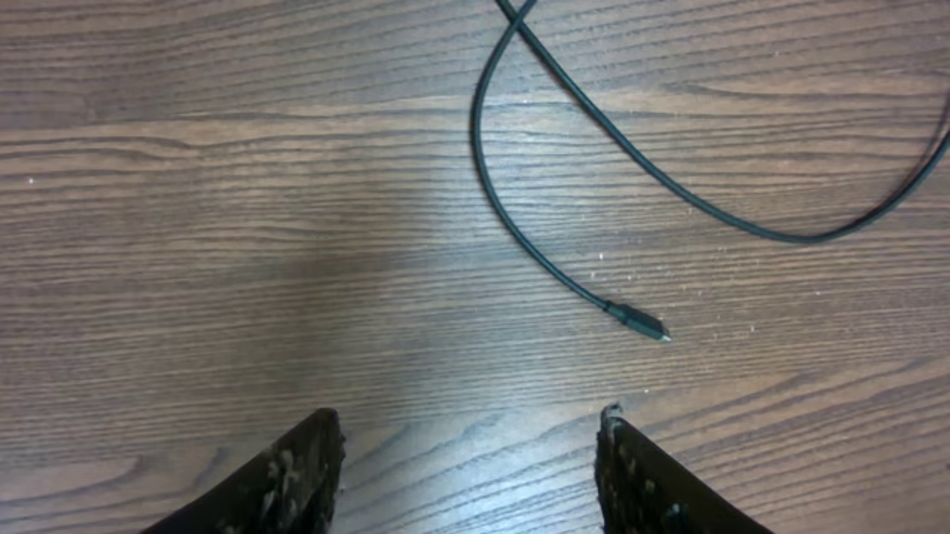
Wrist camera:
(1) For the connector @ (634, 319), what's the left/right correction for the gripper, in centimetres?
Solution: Should be 8.5 cm right.
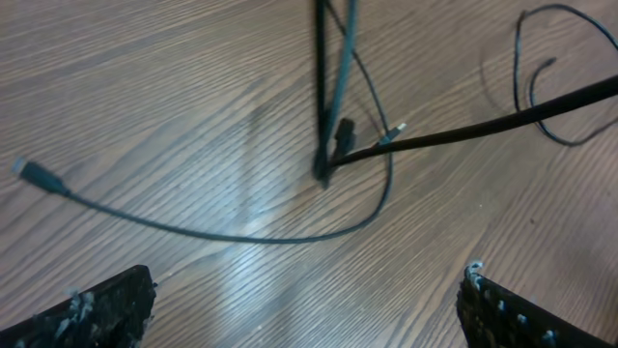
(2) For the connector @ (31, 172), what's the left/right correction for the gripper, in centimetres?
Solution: Should be 22.7 cm left.
